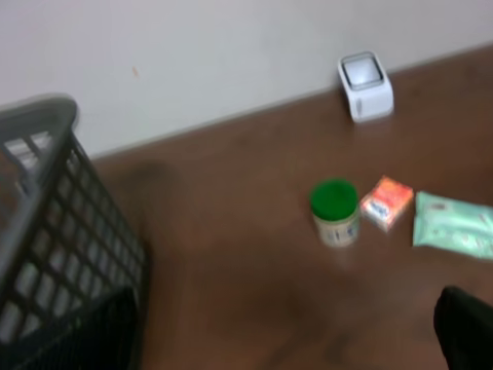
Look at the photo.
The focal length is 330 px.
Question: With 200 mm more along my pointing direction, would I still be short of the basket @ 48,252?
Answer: no

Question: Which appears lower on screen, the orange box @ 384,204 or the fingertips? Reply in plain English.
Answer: The fingertips are lower in the shot.

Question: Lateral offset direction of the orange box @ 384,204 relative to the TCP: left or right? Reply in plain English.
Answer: Right, no doubt.

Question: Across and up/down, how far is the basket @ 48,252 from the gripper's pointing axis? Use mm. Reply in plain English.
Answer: To line the gripper up with the basket @ 48,252 in its own frame, it should move 213 mm left and 115 mm down.

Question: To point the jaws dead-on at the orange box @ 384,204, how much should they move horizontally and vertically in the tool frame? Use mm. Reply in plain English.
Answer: The gripper should go 154 mm right and 176 mm down.

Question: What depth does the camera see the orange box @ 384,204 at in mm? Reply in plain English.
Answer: That's 505 mm.

